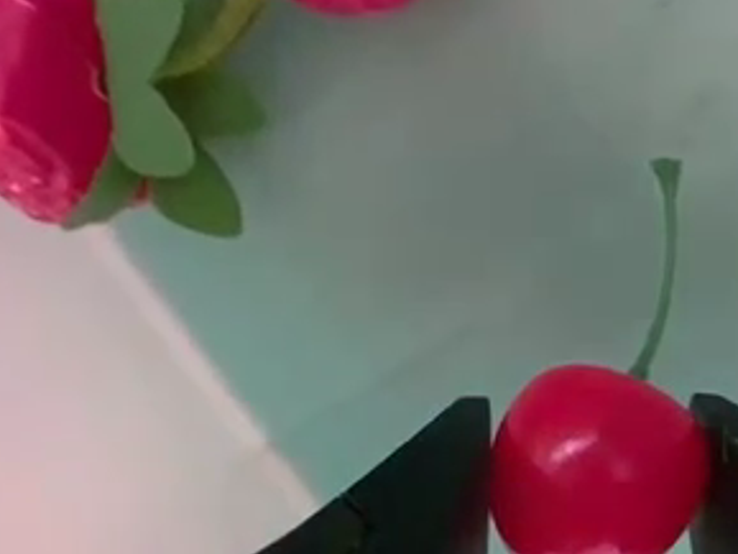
Operator: Which of these two is further from the camera: the spot at (95, 511), the spot at (72, 187)?
Robot: The spot at (95, 511).
Operator: Report the depth value at the spot at (149, 465). Roughly is fine.
Robot: 15 cm.
Operator: farther from camera: the spot at (443, 455) than the spot at (399, 379)?
Robot: Nope.
Operator: Camera distance of the spot at (205, 404)? Roughly is fine.
Robot: 14 cm.
Operator: Checking: how far is the spot at (72, 187) from the spot at (95, 511)? Roughly is fine.
Robot: 8 cm.
Operator: Depth to the spot at (187, 550), please. Roughly is fine.
Robot: 15 cm.
Operator: Measure how far the spot at (399, 379) and the spot at (205, 404) are from each other. Roughly is fine.
Robot: 3 cm.
